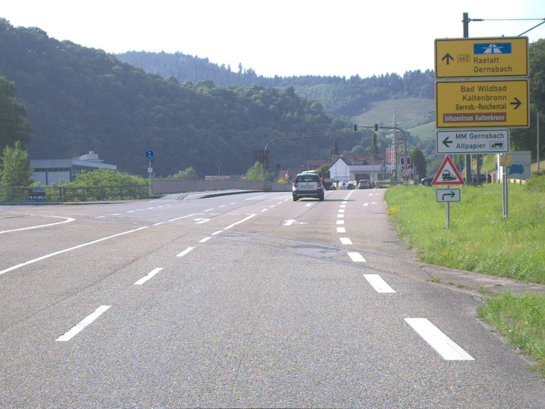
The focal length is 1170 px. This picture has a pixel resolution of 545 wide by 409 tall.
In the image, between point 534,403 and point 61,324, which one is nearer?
point 534,403

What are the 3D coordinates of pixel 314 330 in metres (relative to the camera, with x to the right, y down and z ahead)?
(0.40, 1.19, 11.06)

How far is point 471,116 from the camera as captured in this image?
2889cm

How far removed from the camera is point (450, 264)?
19.4 m

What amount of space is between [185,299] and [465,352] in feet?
15.4

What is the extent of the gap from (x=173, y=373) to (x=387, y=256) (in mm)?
12579

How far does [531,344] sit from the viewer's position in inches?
402

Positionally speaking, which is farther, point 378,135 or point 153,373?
point 378,135

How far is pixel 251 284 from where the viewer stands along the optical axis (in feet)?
50.8

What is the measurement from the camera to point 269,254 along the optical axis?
21.1m

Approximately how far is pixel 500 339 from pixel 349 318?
1922mm

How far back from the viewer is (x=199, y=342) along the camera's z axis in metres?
10.2

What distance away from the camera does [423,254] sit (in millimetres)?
22008

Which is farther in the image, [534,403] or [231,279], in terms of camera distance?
[231,279]

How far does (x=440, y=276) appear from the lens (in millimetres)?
17190

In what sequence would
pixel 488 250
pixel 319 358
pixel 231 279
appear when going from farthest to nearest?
pixel 488 250, pixel 231 279, pixel 319 358

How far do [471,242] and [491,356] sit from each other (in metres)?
12.3

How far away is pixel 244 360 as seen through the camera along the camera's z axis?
30.1 ft

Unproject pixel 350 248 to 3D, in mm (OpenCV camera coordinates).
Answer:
(1544, 865, 23055)

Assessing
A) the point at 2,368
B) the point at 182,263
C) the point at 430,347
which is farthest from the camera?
the point at 182,263

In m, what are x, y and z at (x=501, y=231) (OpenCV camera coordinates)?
(4.56, 0.54, 23.30)

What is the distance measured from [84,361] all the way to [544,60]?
2177 cm

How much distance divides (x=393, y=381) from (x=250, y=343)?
2.00 meters
